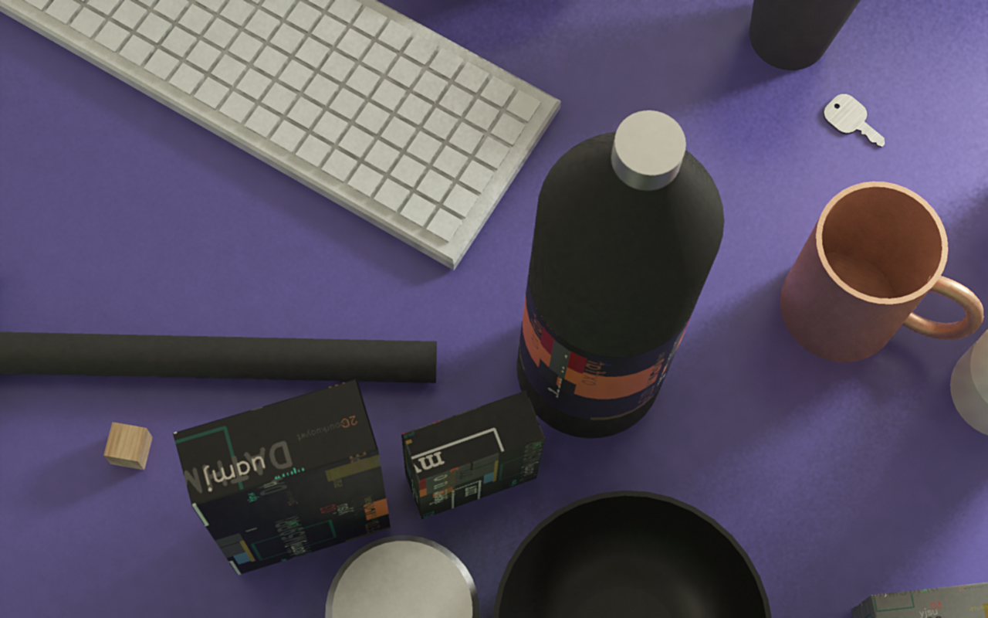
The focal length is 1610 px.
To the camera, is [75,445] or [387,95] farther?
[387,95]

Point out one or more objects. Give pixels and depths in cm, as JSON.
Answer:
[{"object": "key", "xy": [850, 118], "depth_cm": 103.0}, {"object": "mug", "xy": [874, 262], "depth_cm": 99.0}]

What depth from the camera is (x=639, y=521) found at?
0.911 m

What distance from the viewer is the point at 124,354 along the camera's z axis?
94.0 centimetres

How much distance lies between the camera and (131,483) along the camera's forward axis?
37.01 inches

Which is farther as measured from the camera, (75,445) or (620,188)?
(75,445)

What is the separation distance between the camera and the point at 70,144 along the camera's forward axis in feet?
3.322

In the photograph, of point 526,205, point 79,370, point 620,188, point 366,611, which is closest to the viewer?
point 620,188

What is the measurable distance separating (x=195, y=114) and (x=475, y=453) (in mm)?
304

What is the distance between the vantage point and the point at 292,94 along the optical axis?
1.010 meters

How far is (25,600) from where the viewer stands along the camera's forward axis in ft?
3.003

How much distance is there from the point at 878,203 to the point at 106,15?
49.5cm

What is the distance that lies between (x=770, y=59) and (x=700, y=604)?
0.356 metres

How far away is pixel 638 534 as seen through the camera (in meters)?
0.917

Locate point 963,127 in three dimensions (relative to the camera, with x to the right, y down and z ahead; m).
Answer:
(0.301, -0.116, 1.033)

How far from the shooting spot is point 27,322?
3.188ft

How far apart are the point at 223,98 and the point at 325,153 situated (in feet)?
0.247

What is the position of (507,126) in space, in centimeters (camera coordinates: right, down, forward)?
(0.8, -11.4, 100.6)
